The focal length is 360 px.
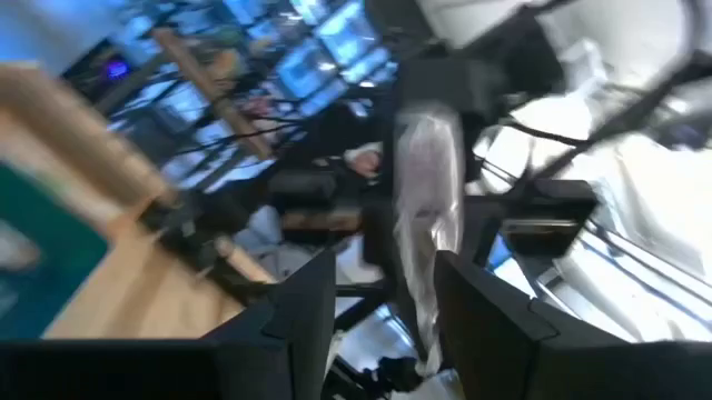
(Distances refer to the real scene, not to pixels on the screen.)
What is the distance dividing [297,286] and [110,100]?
199.1 centimetres

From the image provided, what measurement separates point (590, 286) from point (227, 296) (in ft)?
15.605

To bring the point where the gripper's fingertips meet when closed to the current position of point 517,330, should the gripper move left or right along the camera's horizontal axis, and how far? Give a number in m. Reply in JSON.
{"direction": "right", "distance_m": 0.018}

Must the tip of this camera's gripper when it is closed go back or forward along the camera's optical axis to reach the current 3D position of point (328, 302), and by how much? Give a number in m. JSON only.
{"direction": "back", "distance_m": 0.024}

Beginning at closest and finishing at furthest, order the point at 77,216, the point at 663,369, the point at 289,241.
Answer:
the point at 663,369 → the point at 289,241 → the point at 77,216

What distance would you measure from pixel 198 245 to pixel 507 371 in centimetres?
68.5

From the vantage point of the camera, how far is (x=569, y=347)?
55 millimetres

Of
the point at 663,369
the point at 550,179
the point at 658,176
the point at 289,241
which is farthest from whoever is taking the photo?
the point at 658,176

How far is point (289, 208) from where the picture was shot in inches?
8.60

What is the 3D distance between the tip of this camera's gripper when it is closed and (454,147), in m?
0.083

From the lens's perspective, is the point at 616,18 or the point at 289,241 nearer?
the point at 289,241

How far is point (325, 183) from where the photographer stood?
208mm

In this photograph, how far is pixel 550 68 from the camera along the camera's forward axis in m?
0.220

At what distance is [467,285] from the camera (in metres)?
0.082

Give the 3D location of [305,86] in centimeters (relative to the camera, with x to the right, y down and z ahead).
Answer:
(-55.2, -122.7, 375.9)

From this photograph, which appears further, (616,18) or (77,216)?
(616,18)

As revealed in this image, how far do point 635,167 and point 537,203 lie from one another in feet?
11.973

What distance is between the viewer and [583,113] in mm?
2996

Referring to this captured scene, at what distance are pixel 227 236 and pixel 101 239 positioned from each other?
267 millimetres

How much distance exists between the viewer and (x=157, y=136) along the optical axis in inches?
99.38

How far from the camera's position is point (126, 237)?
0.569 m

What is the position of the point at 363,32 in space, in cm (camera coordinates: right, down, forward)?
(5.6, -193.2, 405.8)

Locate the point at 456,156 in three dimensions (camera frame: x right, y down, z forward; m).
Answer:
(0.046, -0.022, 0.169)

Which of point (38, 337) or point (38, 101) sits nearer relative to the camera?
point (38, 337)

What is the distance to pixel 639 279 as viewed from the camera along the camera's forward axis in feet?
11.265

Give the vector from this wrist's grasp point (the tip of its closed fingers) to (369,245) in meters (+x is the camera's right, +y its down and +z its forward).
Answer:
(-0.004, 0.004, 0.095)

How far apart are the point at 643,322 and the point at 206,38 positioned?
469.8 centimetres
